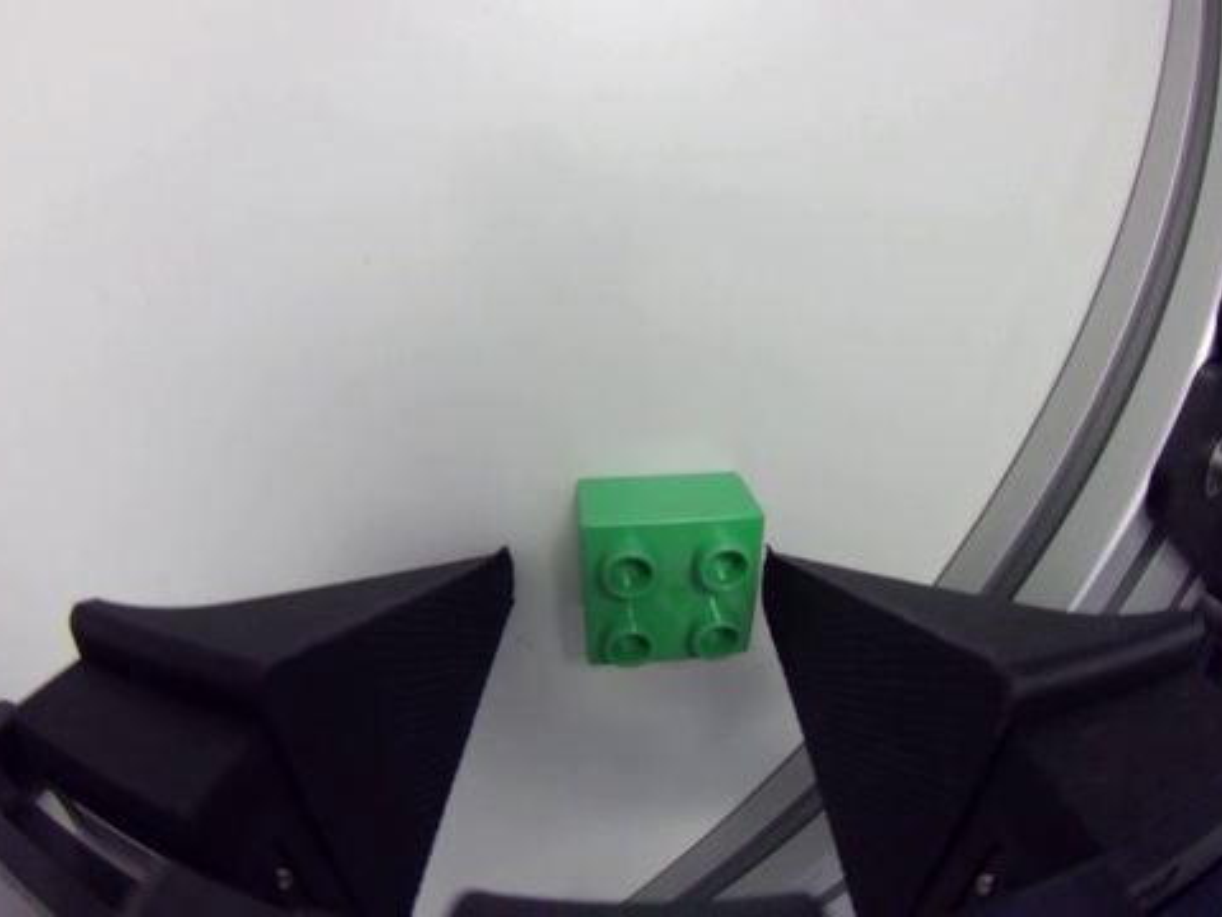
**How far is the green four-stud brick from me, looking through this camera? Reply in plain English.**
I'd estimate 9.7 cm.

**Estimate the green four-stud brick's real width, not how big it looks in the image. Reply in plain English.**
About 3.0 cm across.

